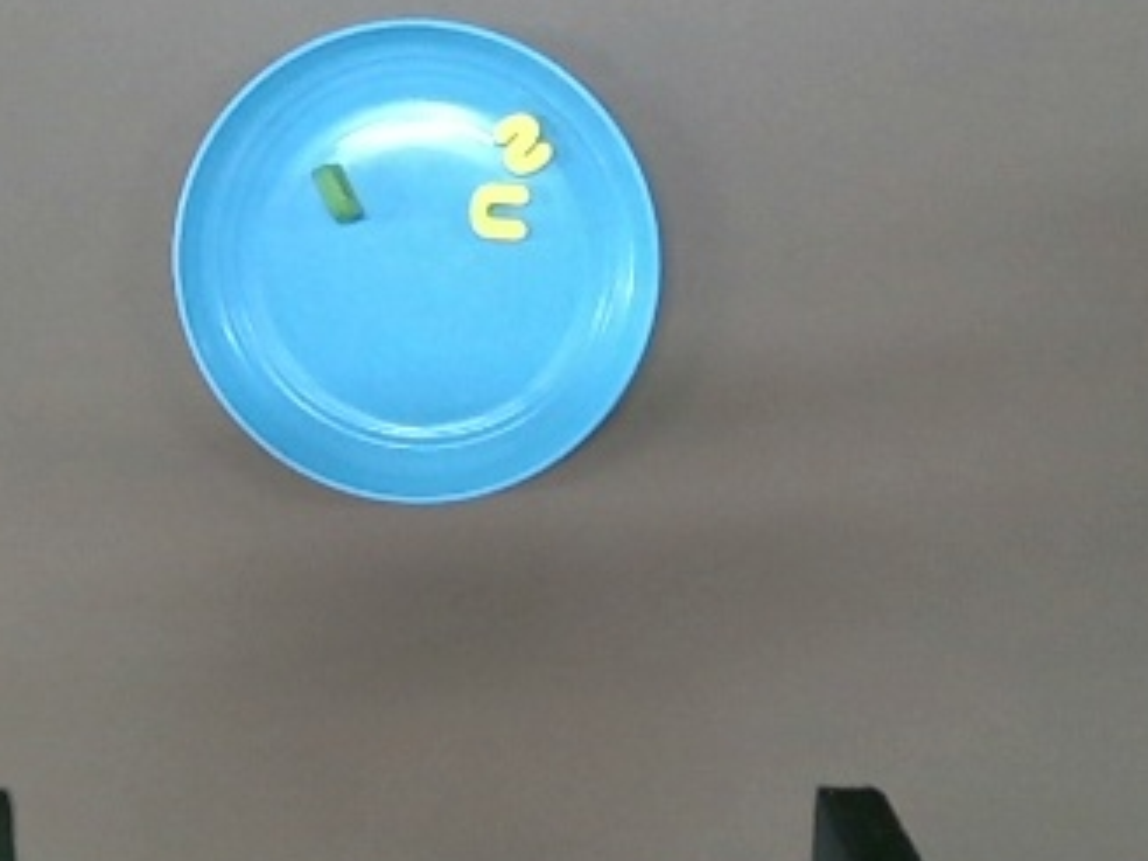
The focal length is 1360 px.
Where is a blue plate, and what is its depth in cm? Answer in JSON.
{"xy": [411, 351], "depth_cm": 57.0}
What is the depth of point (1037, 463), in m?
0.579
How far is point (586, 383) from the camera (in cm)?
56.1
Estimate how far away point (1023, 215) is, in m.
0.563
